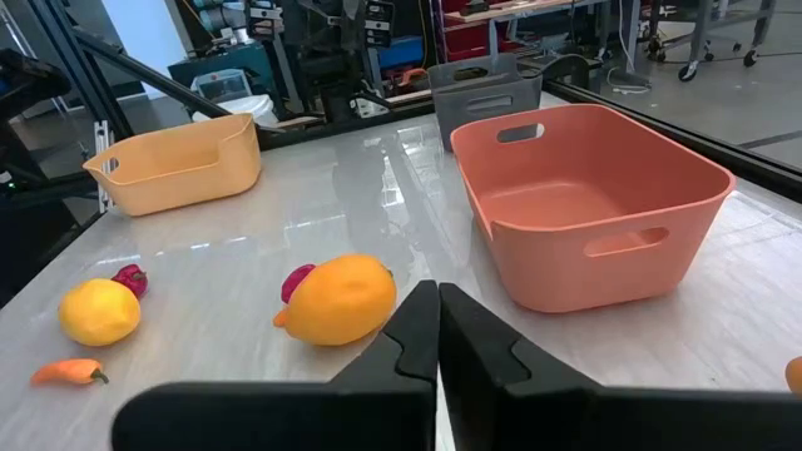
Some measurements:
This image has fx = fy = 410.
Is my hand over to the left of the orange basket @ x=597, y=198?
yes
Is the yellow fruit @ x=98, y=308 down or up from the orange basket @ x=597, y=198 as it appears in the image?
down
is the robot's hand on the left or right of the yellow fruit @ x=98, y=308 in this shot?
right
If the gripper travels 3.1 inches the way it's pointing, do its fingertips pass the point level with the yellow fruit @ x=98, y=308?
no
